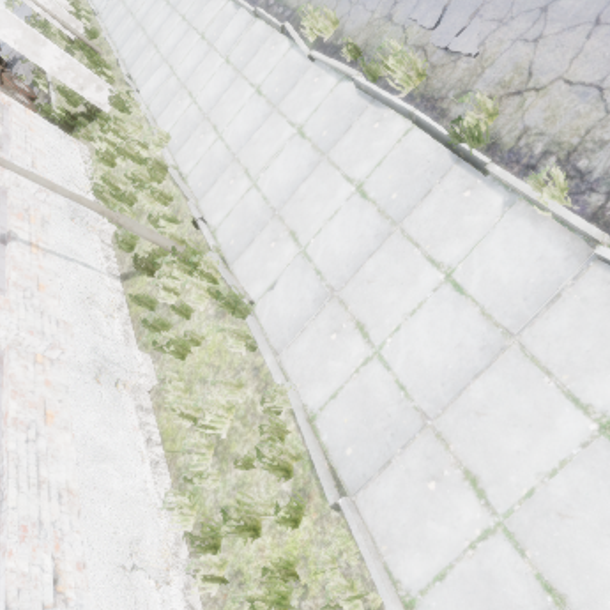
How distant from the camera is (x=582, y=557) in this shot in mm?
3533

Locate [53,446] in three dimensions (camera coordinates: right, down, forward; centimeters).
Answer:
(-257, 147, 607)

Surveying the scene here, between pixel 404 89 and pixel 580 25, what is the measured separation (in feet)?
7.01

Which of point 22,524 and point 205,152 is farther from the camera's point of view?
point 205,152

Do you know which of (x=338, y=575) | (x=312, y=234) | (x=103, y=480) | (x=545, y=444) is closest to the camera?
(x=545, y=444)

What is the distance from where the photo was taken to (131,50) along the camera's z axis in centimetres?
1604

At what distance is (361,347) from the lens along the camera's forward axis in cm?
566

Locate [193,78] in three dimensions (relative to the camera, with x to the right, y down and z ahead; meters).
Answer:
(-2.24, -4.67, 11.95)

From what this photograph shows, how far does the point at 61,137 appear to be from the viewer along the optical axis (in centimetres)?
1409

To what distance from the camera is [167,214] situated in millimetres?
9551

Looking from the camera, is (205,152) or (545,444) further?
(205,152)

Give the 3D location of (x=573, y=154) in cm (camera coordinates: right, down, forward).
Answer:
(240, -133, 486)

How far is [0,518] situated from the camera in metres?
5.13

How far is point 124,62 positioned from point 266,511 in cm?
1430

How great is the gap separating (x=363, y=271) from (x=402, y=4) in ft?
13.8

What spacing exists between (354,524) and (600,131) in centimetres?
399

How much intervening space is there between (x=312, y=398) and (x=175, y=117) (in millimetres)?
8005

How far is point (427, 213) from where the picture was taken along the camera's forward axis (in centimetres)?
580

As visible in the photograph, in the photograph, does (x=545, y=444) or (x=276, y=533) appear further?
(x=276, y=533)

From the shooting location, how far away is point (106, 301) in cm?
928

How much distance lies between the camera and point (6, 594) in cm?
453

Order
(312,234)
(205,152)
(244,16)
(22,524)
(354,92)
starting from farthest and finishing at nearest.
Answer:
(244,16) → (205,152) → (354,92) → (312,234) → (22,524)

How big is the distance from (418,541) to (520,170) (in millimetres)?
3428
